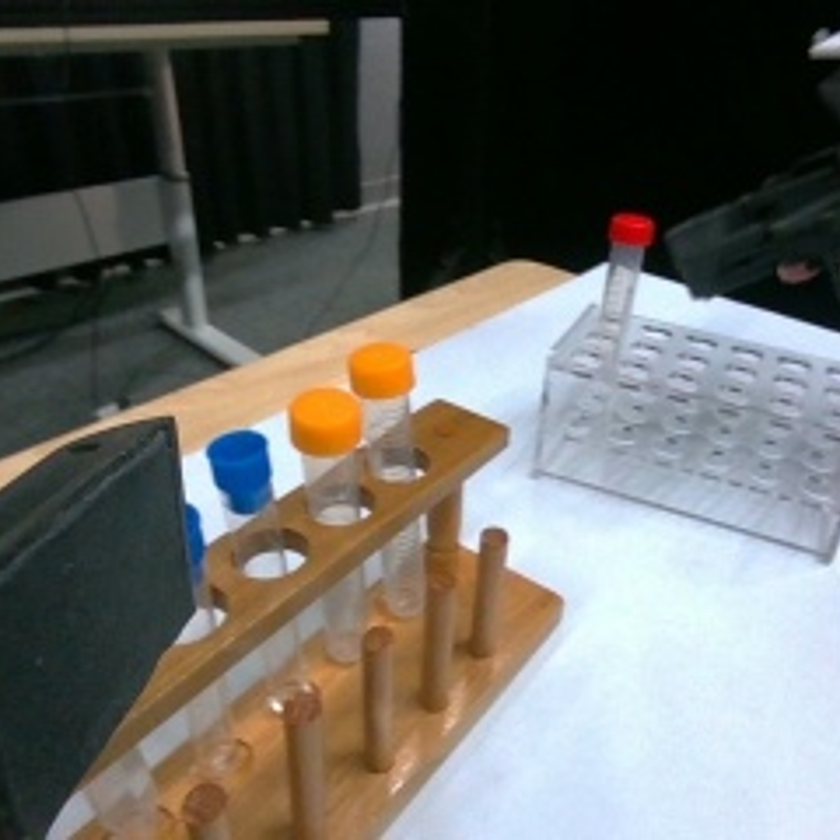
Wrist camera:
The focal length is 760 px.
**To pick up the orange cap at column 323, row 411, how wide is it across, in cm? Answer in JSON.**
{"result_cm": 1.9}

**Depth to the orange cap at column 323, row 411, please. (in cm) Answer in JSON.**
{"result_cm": 21.8}

**Checking: how far is the wooden tube rack at column 460, row 439 from my camera right now, in cm? Answer in JSON.**
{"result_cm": 28.2}

**Distance of the wooden tube rack at column 460, row 439 relative to the orange cap at column 323, row 411, in cm? Answer in JSON.**
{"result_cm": 7.5}

